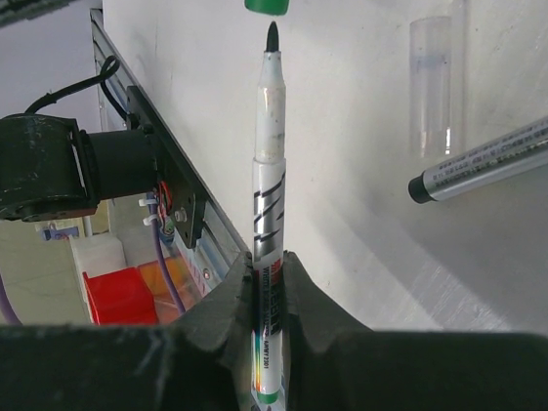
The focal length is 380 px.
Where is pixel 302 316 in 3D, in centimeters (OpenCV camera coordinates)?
(0.6, 2.4, 8.3)

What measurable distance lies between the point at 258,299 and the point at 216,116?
0.16 metres

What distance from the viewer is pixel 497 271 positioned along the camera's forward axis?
4.37 inches

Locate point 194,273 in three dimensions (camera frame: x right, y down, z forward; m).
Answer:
(-0.075, 0.064, 0.356)

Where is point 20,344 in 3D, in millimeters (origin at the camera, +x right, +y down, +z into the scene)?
(-23, 12, 33)

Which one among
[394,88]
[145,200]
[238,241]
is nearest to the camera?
[394,88]

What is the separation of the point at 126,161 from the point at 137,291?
0.28 metres

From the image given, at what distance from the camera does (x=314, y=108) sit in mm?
168

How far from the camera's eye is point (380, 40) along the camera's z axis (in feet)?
0.43

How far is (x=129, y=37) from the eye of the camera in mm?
395

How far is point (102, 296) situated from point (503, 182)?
538 millimetres

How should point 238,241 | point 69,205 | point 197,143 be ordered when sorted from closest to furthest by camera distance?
point 238,241
point 197,143
point 69,205

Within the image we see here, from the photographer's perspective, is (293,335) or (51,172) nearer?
(293,335)

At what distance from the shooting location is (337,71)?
15.2 cm

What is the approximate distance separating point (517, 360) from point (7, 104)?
69.6cm

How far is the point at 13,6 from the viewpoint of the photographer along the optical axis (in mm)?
67

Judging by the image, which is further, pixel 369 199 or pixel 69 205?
pixel 69 205

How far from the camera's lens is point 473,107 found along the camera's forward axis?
10.9cm

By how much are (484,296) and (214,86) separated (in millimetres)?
197

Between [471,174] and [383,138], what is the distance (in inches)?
1.62

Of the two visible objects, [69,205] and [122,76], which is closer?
[69,205]

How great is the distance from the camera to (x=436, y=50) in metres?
0.11

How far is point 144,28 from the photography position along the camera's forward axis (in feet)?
1.14
